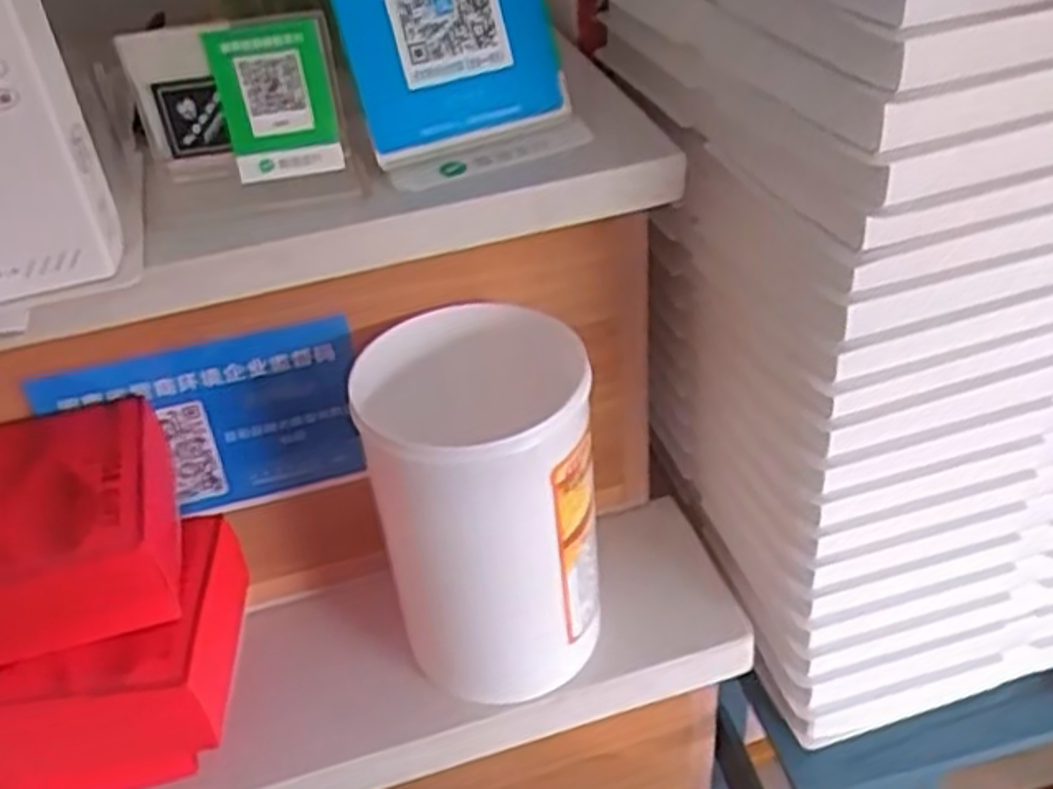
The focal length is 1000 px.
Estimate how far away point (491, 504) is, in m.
0.55
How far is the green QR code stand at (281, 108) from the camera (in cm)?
49.2
